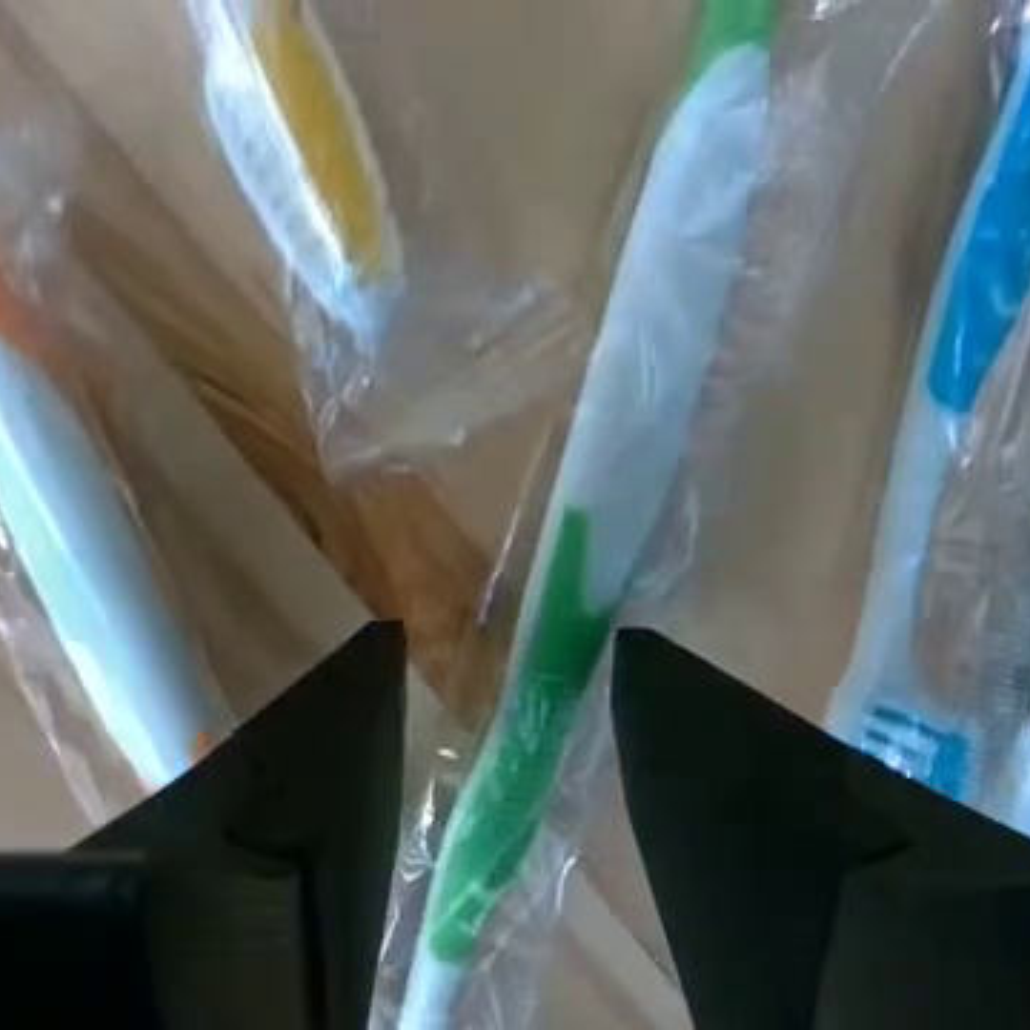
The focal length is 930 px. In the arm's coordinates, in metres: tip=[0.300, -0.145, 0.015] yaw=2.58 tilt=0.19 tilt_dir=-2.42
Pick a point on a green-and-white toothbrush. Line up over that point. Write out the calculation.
Green-and-white toothbrush: pixel (645, 373)
Going straight down, the gripper lands at: (512, 671)
Offset right in the image ≈ 0.015 m
Offset up in the image ≈ 0.035 m
Image right, in the arm's axes = (cos(yaw), sin(yaw)) = (cos(2.58), sin(2.58)) = (-0.846, 0.533)
Image up, in the arm's axes = (-sin(yaw), cos(yaw)) = (-0.533, -0.846)
Move = offset right * image right + offset up * image up = 0.015 * (-0.846, 0.533) + 0.035 * (-0.533, -0.846) = (-0.031, -0.022) m
Target = tip + move = (0.300, -0.145) + (-0.031, -0.022) = (0.269, -0.167) m
Length of the move = sqrt((-0.031)^2 + (-0.022)^2) = 0.038 m
Already lined up (within 0.02 m)? 0.038 >= 0.02, so no
